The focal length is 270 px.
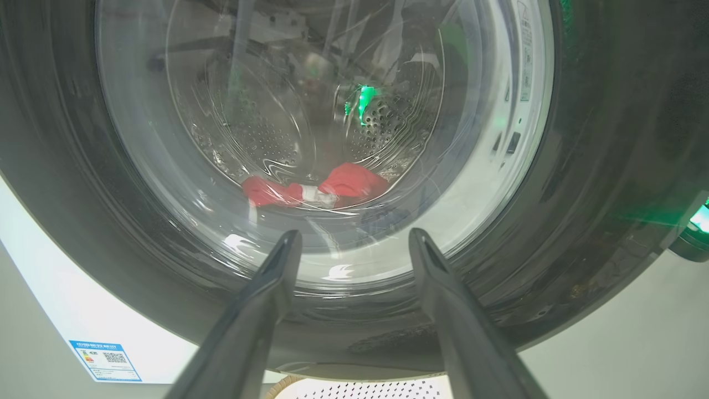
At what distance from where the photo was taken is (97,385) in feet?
1.394

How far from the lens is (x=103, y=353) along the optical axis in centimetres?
37.3

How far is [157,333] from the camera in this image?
1.180ft

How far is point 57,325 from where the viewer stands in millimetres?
334

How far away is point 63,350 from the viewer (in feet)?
1.297

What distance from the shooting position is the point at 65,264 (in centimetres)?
28.3

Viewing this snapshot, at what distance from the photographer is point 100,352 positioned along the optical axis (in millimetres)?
371
